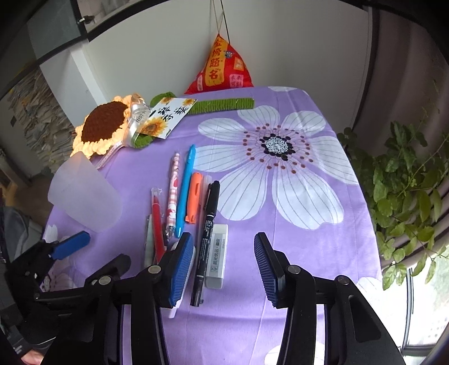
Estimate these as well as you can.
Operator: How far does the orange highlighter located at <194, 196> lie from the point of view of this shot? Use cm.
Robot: It's roughly 19.8 cm from the lens.
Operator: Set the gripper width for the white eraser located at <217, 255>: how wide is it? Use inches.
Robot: It's about 0.6 in across.
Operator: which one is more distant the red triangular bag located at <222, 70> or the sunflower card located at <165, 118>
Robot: My answer is the red triangular bag.
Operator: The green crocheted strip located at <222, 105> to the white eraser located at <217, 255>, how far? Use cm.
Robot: My estimate is 26.3 cm.
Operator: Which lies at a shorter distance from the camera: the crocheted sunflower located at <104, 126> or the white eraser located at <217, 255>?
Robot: The white eraser is closer.
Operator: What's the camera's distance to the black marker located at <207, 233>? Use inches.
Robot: Maybe 6.5 in.
